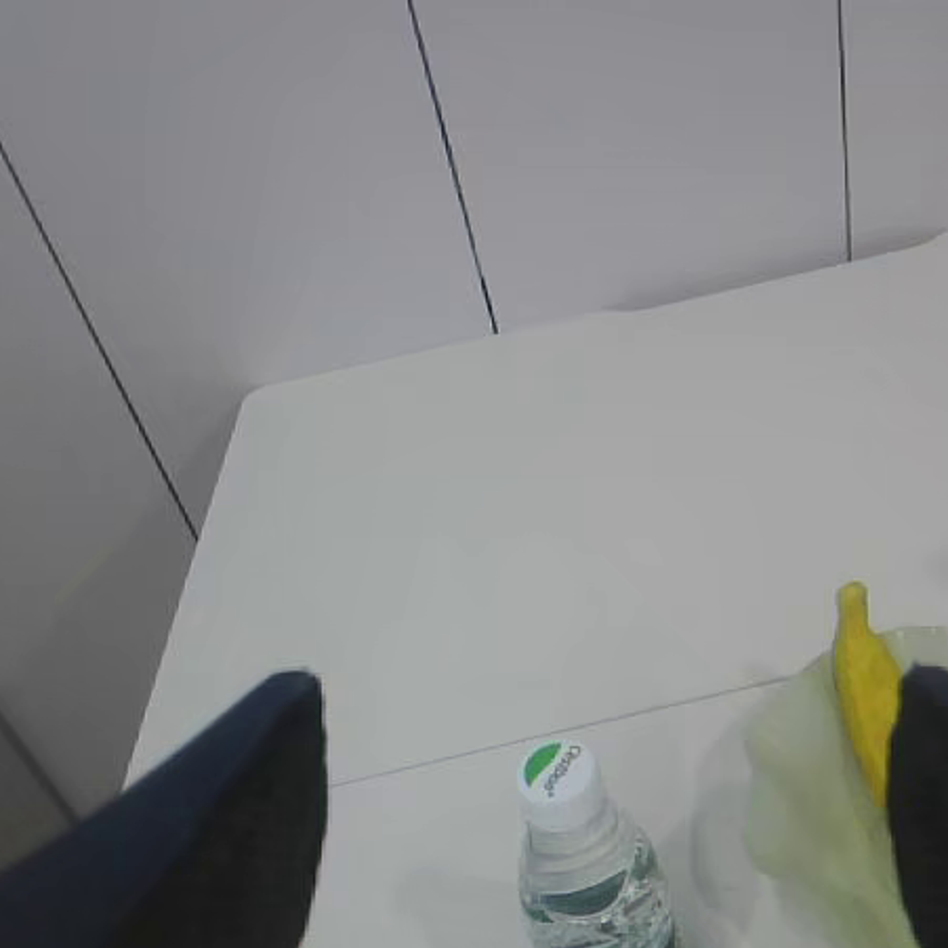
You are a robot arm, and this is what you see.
Q: L/R offset to the bottle cap located at (564, 797) from the tips, in centimeters? Answer in JSON. Count right as positive.
A: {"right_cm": -1.2}
Q: Please report the distance between the lens and the bottle cap located at (564, 797). (Unit: centimeters) Answer in JSON.
A: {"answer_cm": 37.9}
Q: you need to point at the bottle cap located at (564, 797) - up or down in your camera picture? Answer in JSON.
A: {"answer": "down"}
